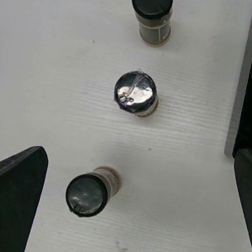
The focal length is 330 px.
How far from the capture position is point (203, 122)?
1.331 feet

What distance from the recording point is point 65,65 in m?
0.430

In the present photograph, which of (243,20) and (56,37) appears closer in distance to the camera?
(243,20)

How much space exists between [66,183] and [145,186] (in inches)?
3.97

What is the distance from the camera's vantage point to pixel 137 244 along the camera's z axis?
1.342ft

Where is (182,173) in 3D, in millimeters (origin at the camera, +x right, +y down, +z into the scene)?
(71, 60, 406)

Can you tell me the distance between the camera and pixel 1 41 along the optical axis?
441 mm

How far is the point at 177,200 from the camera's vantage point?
405 mm

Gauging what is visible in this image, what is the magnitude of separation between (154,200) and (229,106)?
5.96 inches

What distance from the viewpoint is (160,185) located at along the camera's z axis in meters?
0.409

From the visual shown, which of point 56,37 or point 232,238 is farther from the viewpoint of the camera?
point 56,37

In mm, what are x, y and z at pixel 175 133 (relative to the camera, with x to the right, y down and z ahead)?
(63, 10, 409)

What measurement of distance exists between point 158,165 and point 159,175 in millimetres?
13

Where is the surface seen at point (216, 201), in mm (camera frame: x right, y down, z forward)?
(113, 94, 400)

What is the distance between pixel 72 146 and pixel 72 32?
5.87 inches

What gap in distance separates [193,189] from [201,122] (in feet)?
0.275

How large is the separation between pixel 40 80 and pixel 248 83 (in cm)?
26.6

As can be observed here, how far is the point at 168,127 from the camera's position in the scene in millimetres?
410

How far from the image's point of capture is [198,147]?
0.405 m

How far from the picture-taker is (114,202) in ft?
1.360
